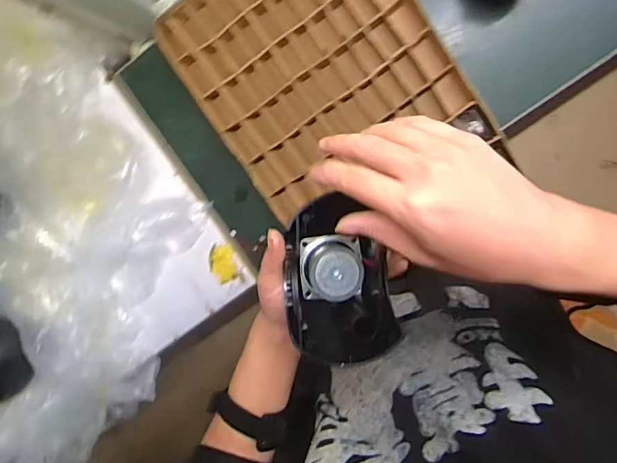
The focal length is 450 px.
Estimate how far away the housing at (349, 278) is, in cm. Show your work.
Endpoints: (323, 194), (355, 363)
Real span ~ 13.7 cm
Span in pixels = sqrt((355 - 323)**2 + (363 - 194)**2) = 172 px
Distance = focal length * real span / span in pixels = 450 * 13.7 / 172 = 35.8 cm
